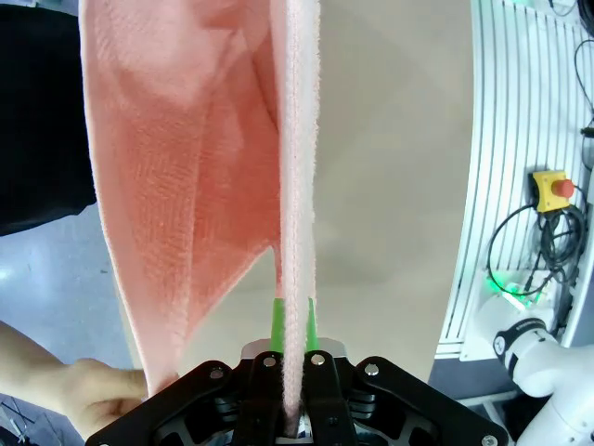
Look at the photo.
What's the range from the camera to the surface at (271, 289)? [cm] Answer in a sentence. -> Relative to the camera, the surface at (271, 289) sits at a depth of 53.7 centimetres.
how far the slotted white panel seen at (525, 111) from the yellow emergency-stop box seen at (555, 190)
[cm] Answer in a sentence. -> A straight line from the slotted white panel seen at (525, 111) to the yellow emergency-stop box seen at (555, 190) would be 17.2 centimetres long.
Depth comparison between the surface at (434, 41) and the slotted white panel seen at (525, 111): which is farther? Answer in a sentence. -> Out of the surface at (434, 41) and the slotted white panel seen at (525, 111), the one further from the camera is the slotted white panel seen at (525, 111).
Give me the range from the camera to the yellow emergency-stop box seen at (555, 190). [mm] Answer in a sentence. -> The depth of the yellow emergency-stop box seen at (555, 190) is 522 millimetres.
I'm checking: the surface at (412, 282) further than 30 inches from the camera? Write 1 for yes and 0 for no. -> 0
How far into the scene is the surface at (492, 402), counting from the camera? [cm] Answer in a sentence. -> From the viewpoint of this photo, the surface at (492, 402) is 183.2 centimetres away.
